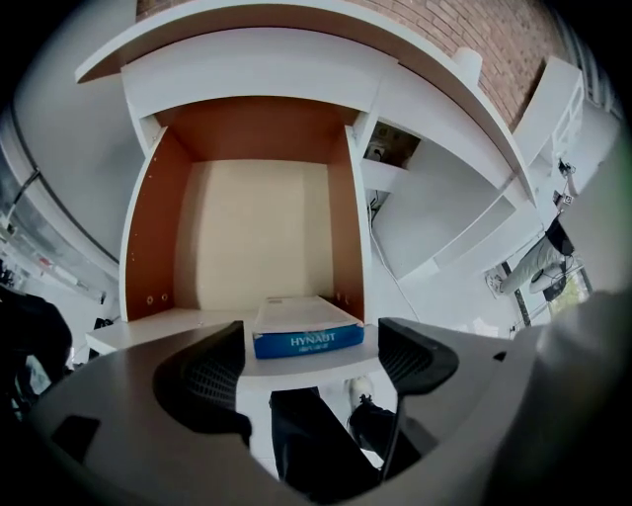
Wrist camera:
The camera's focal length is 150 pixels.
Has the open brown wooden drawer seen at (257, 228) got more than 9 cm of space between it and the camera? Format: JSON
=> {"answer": true}
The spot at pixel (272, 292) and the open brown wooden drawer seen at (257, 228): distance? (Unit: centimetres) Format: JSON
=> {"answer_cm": 10.6}
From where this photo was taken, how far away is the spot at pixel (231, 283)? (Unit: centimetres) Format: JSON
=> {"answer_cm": 21.6}
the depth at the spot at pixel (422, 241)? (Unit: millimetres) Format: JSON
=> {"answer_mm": 595}
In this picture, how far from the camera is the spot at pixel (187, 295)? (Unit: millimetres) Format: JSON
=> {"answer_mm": 199}
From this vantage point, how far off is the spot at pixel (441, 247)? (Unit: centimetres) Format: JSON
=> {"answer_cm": 48.8}
